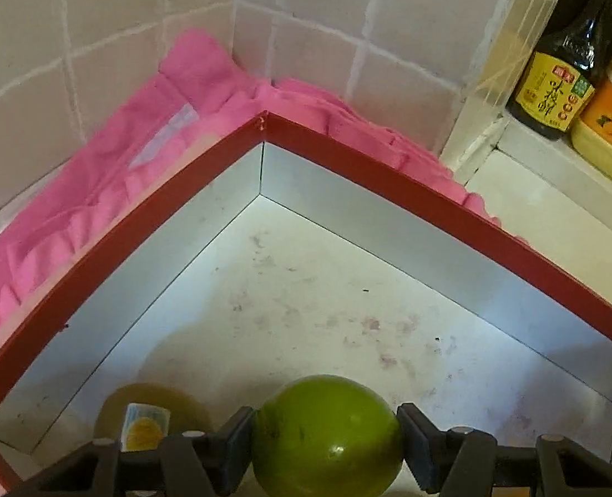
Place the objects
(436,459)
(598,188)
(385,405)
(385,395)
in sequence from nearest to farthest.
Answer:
(436,459)
(385,405)
(385,395)
(598,188)

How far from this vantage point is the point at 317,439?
108 mm

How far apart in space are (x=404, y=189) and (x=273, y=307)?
0.312ft

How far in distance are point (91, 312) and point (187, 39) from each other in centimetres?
20.7

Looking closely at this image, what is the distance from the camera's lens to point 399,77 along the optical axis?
0.255 m

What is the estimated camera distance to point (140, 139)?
10.51 inches

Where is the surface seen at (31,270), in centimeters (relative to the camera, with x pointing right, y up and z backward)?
(-16.0, -0.6, -20.0)

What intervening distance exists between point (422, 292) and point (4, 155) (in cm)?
27.0

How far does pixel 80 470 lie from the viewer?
7.9 centimetres

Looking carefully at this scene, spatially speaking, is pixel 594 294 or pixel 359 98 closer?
pixel 594 294

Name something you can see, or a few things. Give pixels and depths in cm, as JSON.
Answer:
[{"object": "pink cloth", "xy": [49, 237], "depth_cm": 21.3}, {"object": "green round fruit", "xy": [326, 440], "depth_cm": 10.8}, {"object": "soy sauce bottle", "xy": [570, 60], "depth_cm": 35.2}, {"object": "sticker", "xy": [148, 417], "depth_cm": 13.1}, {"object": "red-rimmed white box", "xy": [437, 207], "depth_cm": 20.8}]

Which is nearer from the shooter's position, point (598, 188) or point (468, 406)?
point (468, 406)

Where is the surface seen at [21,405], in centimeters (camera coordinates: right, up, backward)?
(-12.5, -6.2, -13.7)

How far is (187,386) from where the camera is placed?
18.9 centimetres

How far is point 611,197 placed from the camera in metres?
0.398

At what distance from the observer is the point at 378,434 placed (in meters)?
0.112

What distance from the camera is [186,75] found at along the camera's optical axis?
27.3 centimetres

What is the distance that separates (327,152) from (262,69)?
0.450 feet
